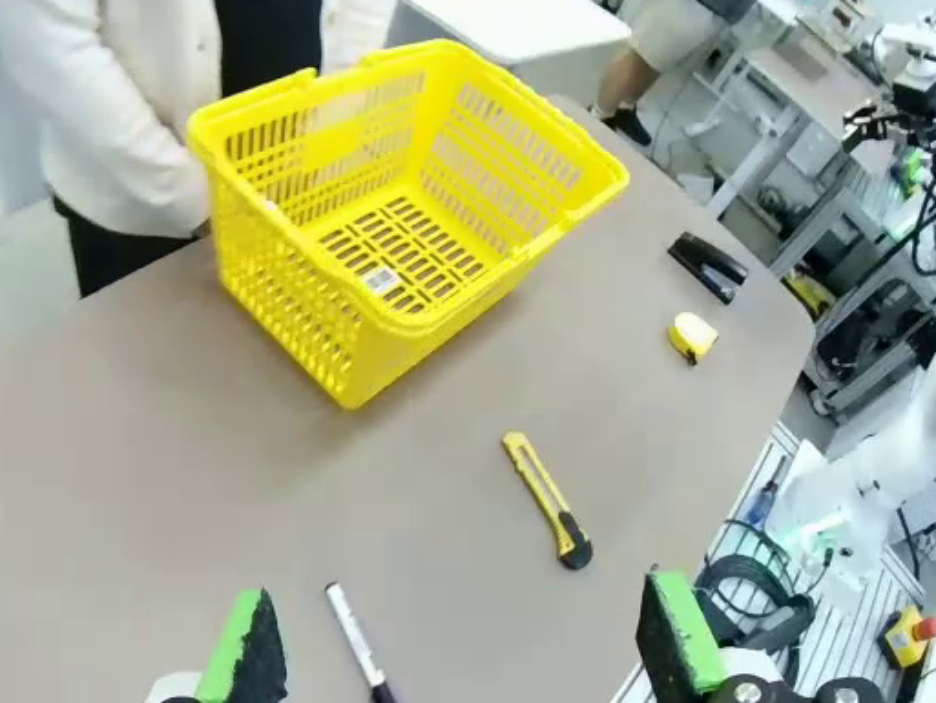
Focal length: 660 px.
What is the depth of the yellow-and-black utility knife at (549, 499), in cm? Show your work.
Physical size ≈ 14.5 cm
Opposite edges: (515, 432), (583, 567)
Size in the image = √((583 - 515)² + (567 - 432)²) = 151 px
Depth = focal length × physical size / size in the image = 660 × 14.5 / 151 = 63.4 cm
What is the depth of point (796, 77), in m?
1.888
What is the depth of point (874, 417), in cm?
196.4
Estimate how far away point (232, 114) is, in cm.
48.5
